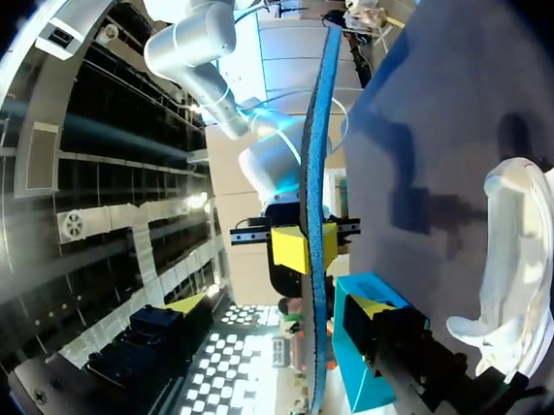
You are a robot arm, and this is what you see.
Checking: how far is pixel (x=122, y=269) from my camera right now?
a. 0.86 meters
b. 1.68 meters
c. 3.28 meters
Answer:
c. 3.28 meters
Checking: how far is pixel (x=271, y=75) from my camera right now?
a. 1.29 meters
b. 2.01 meters
Answer:
b. 2.01 meters
Checking: how far is pixel (x=280, y=189) from my camera right now?
a. 0.60 meters
b. 0.37 meters
c. 0.97 meters
Answer:
b. 0.37 meters
